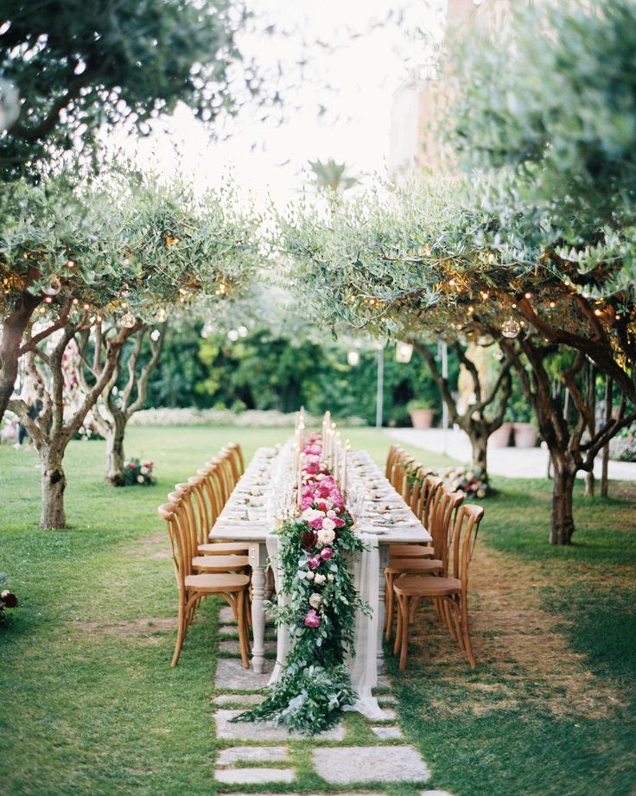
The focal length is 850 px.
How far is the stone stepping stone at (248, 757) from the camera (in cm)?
459.8
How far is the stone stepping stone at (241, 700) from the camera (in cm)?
540.6
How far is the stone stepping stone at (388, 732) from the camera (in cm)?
496.1
